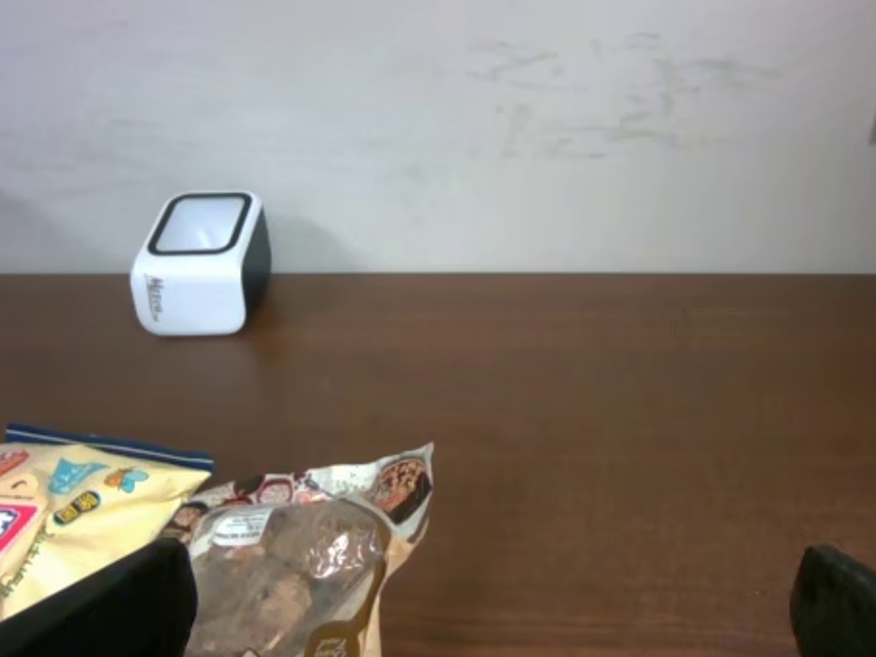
Operator: how far sideways is the packet at x=66, y=498 from the tool tip
(in cm)
Robot: left 20.6
Operator: how far in front of the tool tip is the packet at x=66, y=498, along the approach
(in cm) Just the number.
Robot: 16.8
